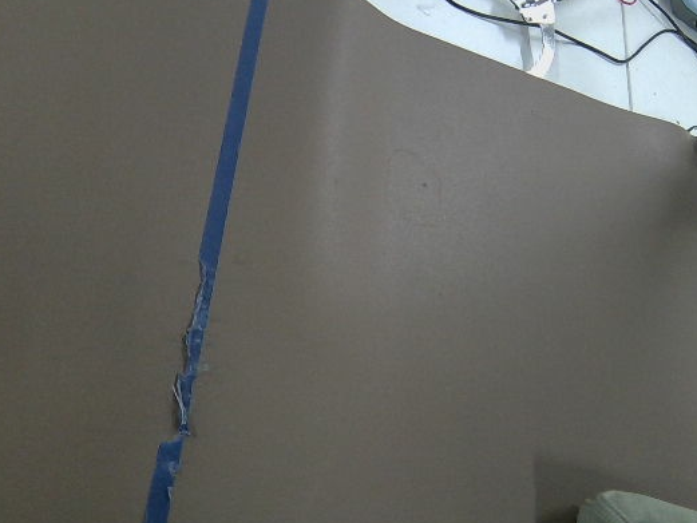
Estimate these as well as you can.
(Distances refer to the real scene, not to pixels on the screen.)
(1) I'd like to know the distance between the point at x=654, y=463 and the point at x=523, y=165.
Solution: roughly 0.210 m
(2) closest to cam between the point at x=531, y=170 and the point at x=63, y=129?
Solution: the point at x=63, y=129
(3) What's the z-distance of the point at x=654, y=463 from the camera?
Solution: roughly 0.383 m
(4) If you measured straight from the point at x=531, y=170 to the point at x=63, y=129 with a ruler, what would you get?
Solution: roughly 0.290 m
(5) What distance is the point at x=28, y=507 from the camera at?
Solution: roughly 0.261 m
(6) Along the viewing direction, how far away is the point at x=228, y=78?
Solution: roughly 0.361 m
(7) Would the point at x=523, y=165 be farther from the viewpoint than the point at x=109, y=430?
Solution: yes
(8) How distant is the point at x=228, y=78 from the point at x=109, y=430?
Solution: roughly 0.201 m
